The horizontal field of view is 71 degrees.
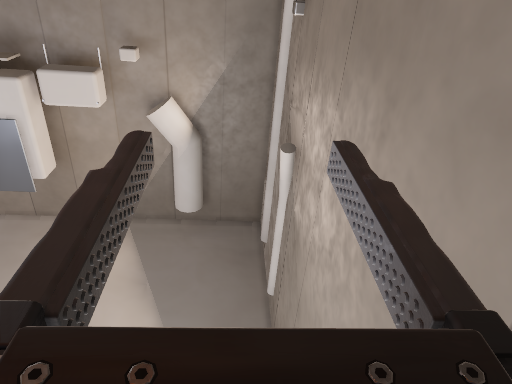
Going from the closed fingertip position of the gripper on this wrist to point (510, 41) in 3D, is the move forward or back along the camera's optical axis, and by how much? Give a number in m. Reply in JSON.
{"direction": "forward", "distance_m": 0.148}

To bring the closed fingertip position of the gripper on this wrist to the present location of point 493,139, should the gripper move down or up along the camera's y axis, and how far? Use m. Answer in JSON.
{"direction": "up", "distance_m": 0.030}

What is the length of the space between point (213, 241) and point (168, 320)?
631mm

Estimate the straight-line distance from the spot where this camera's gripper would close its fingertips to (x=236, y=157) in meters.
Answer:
2.07

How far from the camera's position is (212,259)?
213.8 cm

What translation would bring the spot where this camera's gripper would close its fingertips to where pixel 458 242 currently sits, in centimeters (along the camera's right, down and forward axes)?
(21.7, 7.1, 20.9)

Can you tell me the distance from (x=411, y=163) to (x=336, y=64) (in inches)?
17.24

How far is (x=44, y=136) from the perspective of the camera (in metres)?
1.93

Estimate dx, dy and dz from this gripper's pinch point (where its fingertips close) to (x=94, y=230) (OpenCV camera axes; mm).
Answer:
(-38, 29, -69)

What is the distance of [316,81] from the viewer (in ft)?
3.35

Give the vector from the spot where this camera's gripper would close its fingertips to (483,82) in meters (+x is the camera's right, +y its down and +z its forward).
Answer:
(0.224, -0.087, 0.180)

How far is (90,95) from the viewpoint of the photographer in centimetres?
178.8

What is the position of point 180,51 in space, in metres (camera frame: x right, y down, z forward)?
(-0.394, -0.733, 1.885)

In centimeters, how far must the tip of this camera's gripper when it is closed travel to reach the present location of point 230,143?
203.0

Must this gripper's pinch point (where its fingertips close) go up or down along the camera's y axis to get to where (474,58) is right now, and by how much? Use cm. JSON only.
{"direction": "up", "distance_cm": 11.5}

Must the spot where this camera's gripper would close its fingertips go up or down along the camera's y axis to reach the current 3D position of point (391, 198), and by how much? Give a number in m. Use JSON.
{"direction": "down", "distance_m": 0.020}

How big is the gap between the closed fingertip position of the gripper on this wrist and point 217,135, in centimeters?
201.3

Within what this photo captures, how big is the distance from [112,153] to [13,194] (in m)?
0.72

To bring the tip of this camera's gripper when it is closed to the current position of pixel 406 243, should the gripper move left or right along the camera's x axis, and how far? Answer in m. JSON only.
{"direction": "right", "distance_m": 0.049}

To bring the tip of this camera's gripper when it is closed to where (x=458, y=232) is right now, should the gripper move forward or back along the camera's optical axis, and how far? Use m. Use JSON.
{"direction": "forward", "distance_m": 0.209}
